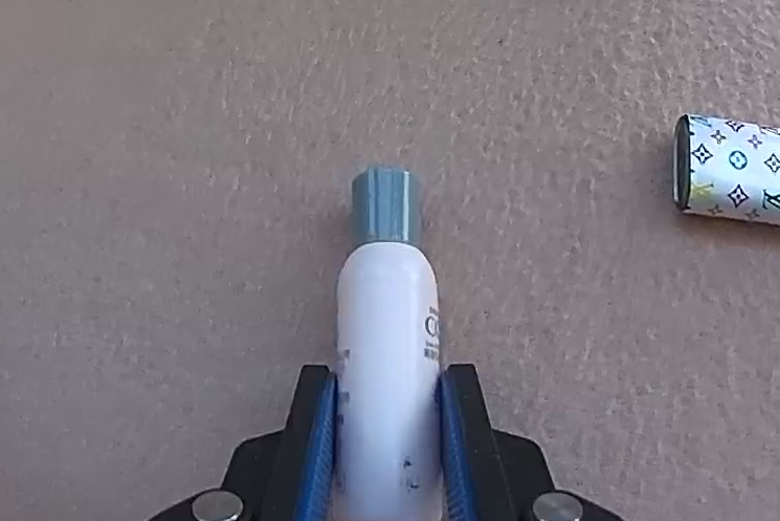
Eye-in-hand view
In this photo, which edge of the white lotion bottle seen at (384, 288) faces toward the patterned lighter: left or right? right
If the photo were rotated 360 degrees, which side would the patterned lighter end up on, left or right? right
